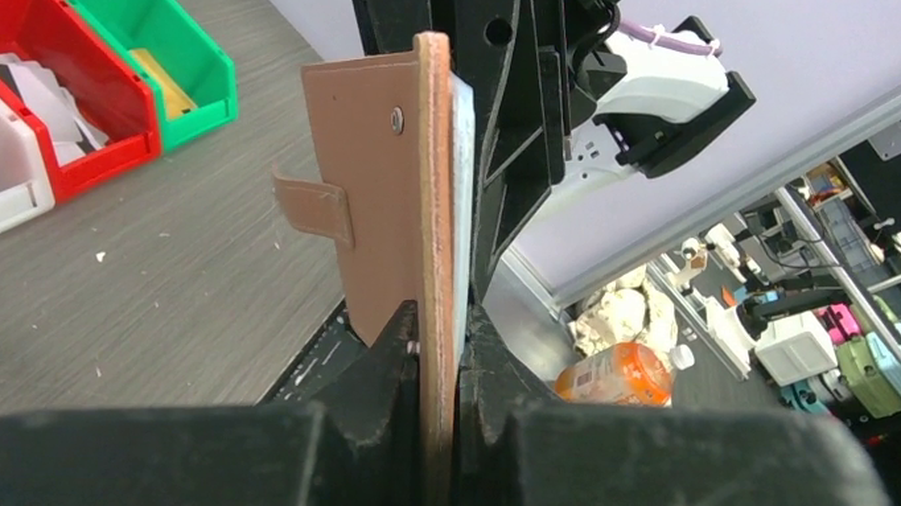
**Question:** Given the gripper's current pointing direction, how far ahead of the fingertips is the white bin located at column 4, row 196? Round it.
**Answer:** 0.22 m

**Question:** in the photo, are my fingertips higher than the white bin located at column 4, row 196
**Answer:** no

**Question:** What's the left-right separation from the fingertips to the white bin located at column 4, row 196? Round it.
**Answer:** left 0.33 m

